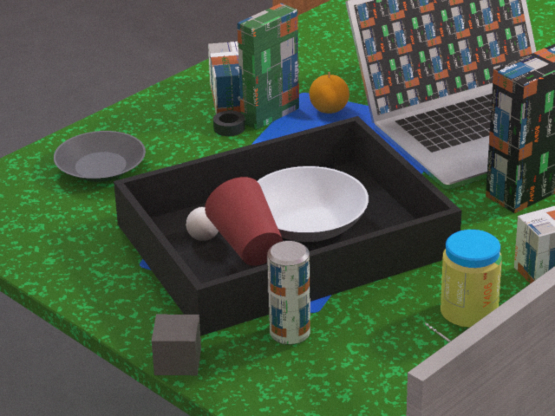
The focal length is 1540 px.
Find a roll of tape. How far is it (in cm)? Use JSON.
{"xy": [229, 123], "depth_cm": 246.1}
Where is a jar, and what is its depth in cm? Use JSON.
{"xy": [470, 276], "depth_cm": 198.0}
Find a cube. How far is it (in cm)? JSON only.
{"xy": [176, 344], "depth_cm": 193.6}
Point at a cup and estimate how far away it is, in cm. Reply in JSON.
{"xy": [244, 218], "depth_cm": 208.5}
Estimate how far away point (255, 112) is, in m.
2.461
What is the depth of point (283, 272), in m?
1.943
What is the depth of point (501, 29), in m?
2.551
